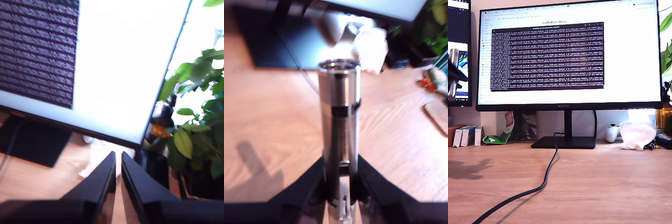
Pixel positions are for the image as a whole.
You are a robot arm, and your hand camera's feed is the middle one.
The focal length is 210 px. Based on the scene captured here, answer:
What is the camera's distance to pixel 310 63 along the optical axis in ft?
1.434

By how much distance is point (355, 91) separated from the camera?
7.8cm

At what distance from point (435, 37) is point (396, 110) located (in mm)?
407

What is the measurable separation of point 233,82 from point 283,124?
0.333 feet

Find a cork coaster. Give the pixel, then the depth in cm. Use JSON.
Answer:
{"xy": [444, 119], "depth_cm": 55.7}

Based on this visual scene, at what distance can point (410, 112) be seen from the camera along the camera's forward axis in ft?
1.668

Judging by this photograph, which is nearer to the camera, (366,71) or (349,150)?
(349,150)

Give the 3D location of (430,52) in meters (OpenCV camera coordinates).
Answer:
(0.323, -0.203, 0.727)

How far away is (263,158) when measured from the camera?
275 mm

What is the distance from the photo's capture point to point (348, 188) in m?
0.104

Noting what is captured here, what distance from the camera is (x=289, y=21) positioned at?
19.60 inches

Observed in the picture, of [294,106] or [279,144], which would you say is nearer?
[279,144]

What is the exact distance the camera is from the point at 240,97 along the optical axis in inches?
12.48

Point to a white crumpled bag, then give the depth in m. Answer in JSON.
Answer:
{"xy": [372, 47], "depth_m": 0.537}

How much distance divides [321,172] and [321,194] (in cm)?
1.1

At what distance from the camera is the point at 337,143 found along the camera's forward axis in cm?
8.8

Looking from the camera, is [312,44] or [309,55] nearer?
[309,55]

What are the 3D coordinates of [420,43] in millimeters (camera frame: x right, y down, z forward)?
(244, -200, 621)

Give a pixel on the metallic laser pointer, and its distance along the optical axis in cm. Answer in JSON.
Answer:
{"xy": [339, 121], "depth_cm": 8.2}

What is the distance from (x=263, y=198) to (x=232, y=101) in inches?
5.75
